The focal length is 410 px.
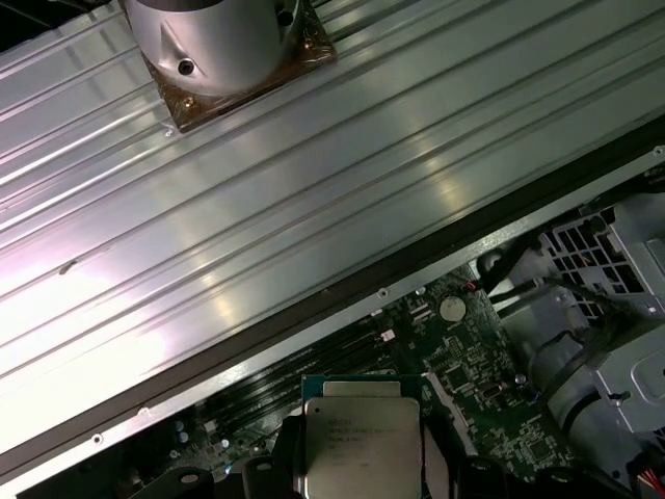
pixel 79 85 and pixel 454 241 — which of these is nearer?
pixel 454 241

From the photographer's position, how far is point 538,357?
326 mm

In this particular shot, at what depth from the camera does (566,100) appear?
36.9cm

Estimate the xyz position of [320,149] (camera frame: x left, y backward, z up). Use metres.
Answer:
(0.010, -0.371, 0.096)

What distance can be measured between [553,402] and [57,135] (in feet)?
1.620

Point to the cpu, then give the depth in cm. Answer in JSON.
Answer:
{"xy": [358, 441], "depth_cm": 15.0}

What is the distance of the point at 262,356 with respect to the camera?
17.7 centimetres

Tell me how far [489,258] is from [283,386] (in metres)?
0.197

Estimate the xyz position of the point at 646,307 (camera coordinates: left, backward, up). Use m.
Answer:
(-0.194, -0.250, -0.032)

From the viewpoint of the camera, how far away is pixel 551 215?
18.0 centimetres

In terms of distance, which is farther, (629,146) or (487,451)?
(487,451)

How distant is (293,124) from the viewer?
373 millimetres

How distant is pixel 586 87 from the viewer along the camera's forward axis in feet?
1.211

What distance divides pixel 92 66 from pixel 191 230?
18.9 centimetres

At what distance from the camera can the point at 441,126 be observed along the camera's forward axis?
0.370m

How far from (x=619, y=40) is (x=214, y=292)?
43.3 centimetres

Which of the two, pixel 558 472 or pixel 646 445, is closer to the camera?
pixel 558 472

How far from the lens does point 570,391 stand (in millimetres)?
322
